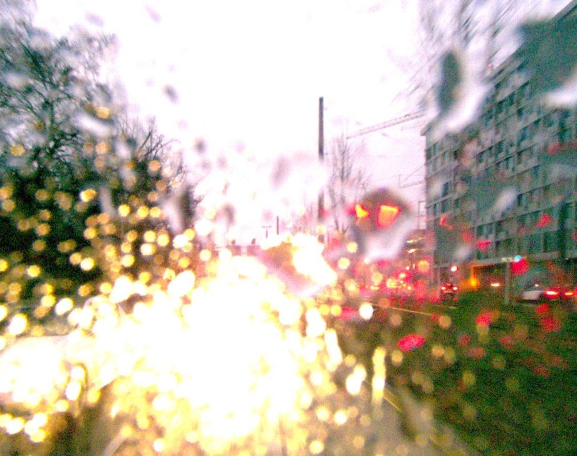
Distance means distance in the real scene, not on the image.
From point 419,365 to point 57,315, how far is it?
602cm

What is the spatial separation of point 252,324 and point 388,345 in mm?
5589

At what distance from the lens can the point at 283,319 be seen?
48.5 feet

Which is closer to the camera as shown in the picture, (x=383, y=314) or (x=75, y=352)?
(x=75, y=352)

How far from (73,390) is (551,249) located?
6409cm

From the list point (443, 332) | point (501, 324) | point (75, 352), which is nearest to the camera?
point (75, 352)

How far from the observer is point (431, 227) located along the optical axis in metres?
37.9

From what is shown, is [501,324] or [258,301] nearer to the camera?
[258,301]

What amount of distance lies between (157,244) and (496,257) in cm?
5146

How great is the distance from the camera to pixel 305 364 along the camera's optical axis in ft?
30.3

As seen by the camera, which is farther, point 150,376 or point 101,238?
point 101,238

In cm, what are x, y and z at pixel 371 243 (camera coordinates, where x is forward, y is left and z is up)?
(5875, -977, -207)

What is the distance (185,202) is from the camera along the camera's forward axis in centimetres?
3817

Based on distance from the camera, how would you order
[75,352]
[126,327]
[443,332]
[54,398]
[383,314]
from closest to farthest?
[54,398] < [75,352] < [126,327] < [443,332] < [383,314]

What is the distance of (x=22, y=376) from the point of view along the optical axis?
15.2ft

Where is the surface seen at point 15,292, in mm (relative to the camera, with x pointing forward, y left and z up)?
(16315, 9886, -2328)

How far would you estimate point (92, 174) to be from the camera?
24434 millimetres

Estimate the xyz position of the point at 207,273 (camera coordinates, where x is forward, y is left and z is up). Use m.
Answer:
(71.51, 12.52, -6.97)

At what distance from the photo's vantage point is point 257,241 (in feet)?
239

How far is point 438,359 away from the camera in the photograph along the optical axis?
929 cm

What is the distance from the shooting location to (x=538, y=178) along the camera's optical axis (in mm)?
62878

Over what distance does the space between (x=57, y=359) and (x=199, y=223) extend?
42125 mm

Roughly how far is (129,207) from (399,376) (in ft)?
72.1
